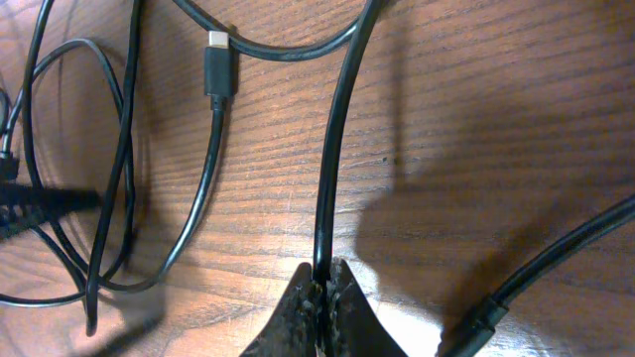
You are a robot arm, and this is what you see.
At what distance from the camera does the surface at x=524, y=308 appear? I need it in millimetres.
91 mm

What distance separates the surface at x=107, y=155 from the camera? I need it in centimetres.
19.1 cm

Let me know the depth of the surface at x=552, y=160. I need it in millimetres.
88 mm

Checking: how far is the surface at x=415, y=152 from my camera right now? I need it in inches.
4.1 in

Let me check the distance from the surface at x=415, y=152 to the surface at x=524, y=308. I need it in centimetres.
5.5 cm

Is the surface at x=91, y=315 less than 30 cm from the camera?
yes

